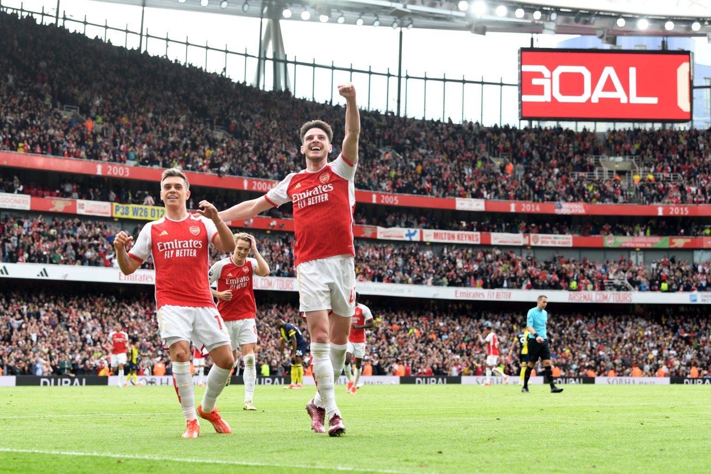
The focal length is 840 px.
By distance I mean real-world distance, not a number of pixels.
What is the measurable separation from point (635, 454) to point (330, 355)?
11.3 ft

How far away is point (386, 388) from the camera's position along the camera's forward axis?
28.1m

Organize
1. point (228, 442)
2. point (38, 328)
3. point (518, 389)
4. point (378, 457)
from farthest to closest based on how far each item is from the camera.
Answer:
point (38, 328)
point (518, 389)
point (228, 442)
point (378, 457)

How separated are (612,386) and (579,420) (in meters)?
23.2

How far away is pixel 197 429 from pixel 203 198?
42041 mm

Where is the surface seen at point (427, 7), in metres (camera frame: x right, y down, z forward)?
(4.10, -13.05, 48.06)

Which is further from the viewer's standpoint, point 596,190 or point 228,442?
point 596,190

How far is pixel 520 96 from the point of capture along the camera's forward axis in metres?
52.1

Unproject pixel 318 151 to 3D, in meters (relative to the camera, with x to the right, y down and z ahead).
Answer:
(-0.37, -0.87, 8.60)

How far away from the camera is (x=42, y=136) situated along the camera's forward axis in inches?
1662

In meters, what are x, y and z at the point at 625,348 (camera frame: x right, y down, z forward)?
(15.80, 6.55, 49.50)

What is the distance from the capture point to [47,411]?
13.1 m

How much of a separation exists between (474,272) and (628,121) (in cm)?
1376

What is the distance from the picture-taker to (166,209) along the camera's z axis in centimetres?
864

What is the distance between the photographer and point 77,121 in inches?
1786

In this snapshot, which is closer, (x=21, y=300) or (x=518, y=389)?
(x=518, y=389)

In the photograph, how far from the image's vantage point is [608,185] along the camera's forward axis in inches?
2299

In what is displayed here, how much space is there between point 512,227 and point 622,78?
39.2 ft

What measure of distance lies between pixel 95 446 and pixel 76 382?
1051 inches

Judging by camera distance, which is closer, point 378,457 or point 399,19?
point 378,457

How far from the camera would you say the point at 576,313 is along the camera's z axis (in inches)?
2178

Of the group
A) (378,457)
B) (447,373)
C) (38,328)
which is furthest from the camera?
(447,373)

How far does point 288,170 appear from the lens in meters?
50.2
